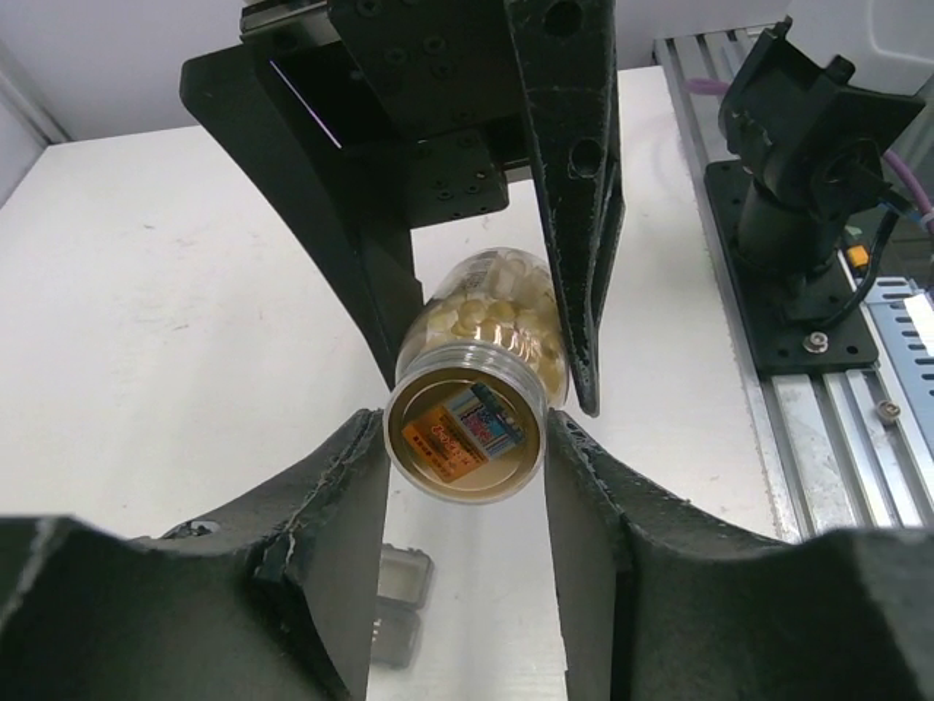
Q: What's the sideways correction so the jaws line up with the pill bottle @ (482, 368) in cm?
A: 0.3 cm to the right, roughly.
